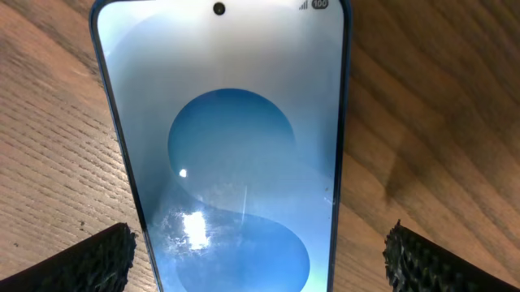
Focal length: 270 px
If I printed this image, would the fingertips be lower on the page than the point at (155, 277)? No.
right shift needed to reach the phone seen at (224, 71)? No.
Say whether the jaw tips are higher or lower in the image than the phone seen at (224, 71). Lower.
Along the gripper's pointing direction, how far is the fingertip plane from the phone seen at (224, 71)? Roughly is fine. 1 cm.
